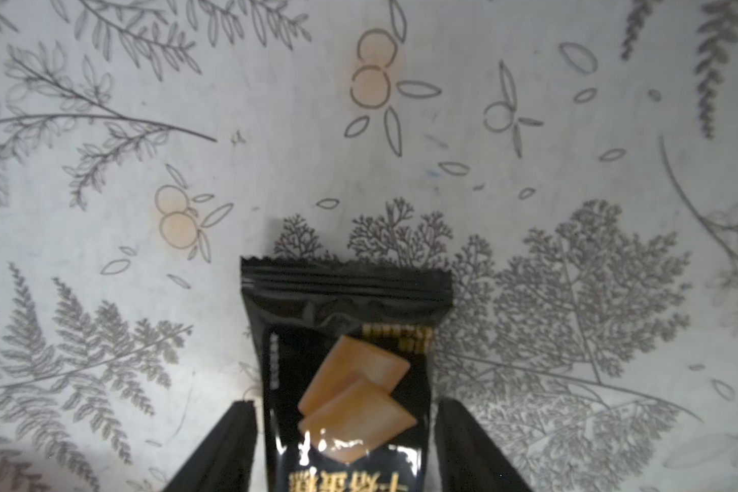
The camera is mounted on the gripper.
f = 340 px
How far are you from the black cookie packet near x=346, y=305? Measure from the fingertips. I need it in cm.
3.5 centimeters

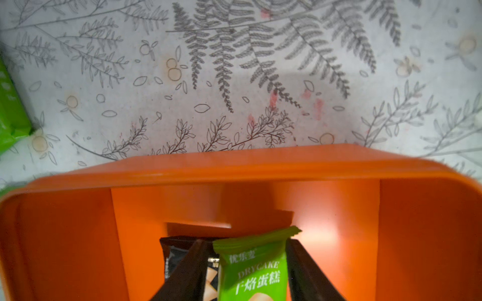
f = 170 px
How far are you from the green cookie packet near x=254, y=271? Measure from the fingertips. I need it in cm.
1.6 centimeters

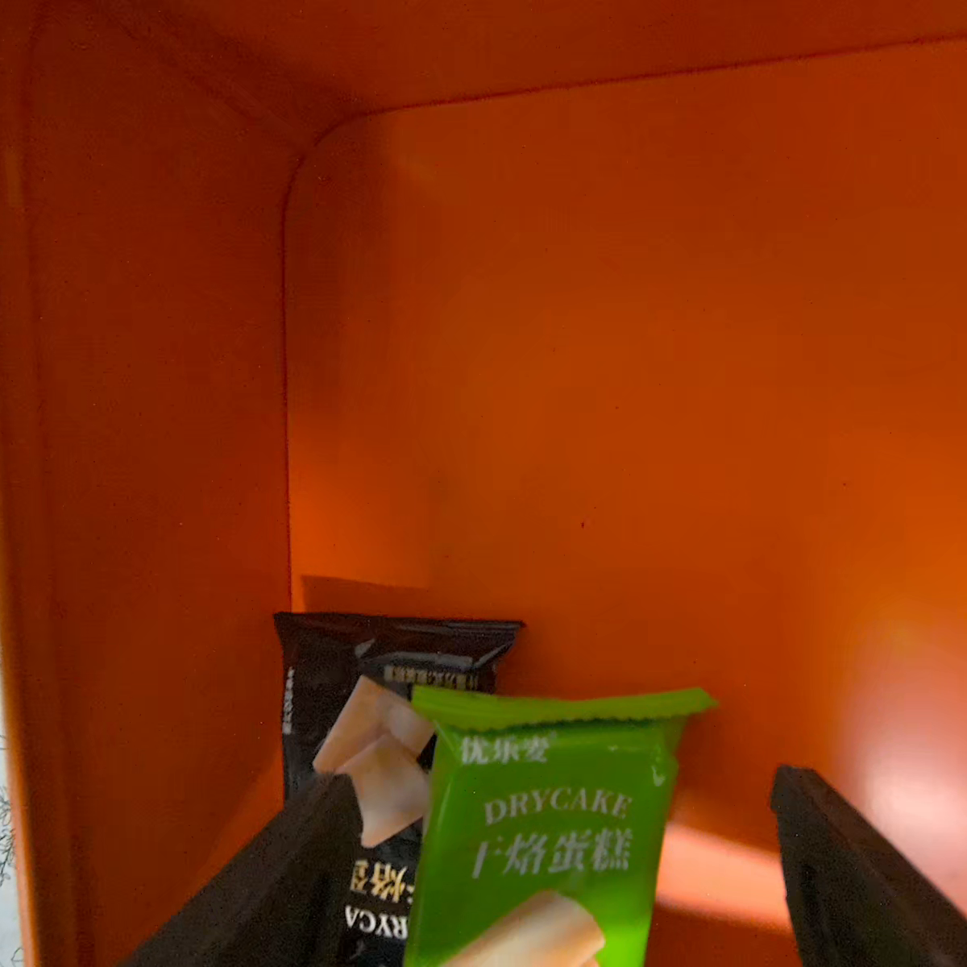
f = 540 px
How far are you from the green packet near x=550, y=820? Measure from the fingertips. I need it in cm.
0.4 centimeters

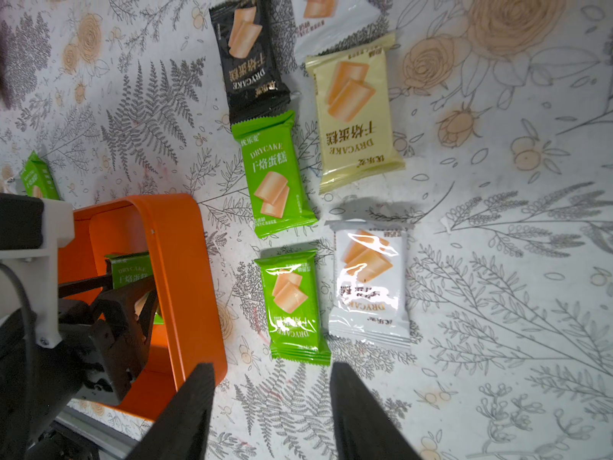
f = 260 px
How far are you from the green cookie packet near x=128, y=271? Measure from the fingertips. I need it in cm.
21.3 centimeters

